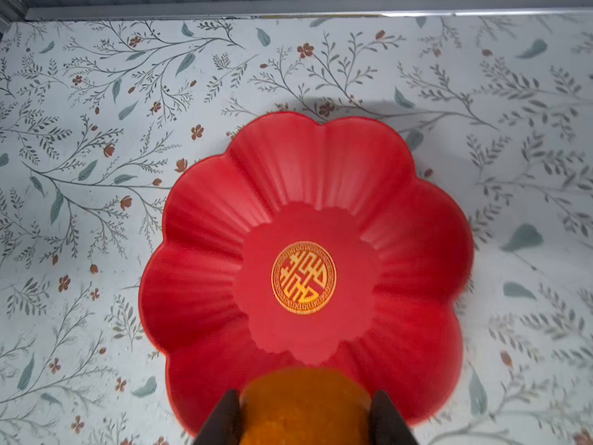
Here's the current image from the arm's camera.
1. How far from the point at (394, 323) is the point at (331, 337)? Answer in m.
0.05
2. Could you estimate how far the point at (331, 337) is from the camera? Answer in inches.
10
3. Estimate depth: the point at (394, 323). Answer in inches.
9
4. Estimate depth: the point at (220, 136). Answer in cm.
34
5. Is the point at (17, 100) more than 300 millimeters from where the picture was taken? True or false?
true
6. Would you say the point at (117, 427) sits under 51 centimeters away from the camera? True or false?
true
